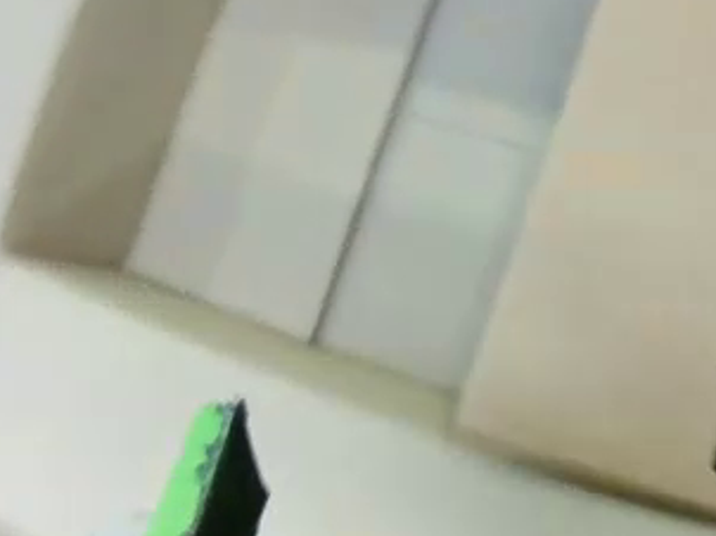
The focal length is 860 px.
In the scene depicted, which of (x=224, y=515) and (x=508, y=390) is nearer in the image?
(x=224, y=515)

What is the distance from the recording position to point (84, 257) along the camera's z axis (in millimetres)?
441

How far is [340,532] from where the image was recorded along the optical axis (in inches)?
12.39

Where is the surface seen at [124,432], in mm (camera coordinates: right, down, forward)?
(-99, 69, 349)

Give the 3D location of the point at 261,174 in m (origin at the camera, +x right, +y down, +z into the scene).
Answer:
(-0.051, -0.049, 0.452)

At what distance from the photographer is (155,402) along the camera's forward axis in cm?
34.4

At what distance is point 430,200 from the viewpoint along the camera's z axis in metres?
0.42

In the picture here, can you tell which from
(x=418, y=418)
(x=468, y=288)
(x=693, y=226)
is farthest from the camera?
(x=468, y=288)

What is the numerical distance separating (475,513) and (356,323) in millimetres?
149

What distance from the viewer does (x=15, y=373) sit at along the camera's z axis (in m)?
0.37

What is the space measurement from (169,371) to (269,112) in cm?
17.0

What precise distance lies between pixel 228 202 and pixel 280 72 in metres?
0.07

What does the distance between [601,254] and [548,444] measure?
65 millimetres

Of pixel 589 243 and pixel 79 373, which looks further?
pixel 79 373

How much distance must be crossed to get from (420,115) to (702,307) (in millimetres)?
199

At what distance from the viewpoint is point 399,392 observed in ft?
1.20

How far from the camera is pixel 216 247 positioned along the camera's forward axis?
45.7 centimetres

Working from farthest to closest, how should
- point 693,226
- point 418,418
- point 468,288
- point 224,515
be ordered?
point 468,288 > point 418,418 > point 693,226 > point 224,515

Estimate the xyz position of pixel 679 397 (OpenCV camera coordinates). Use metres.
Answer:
(0.106, 0.044, 0.270)

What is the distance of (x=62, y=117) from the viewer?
38.9 centimetres

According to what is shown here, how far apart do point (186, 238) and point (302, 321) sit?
8.4 cm

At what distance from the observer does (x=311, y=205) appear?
44.0 centimetres

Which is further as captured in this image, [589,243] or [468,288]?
[468,288]
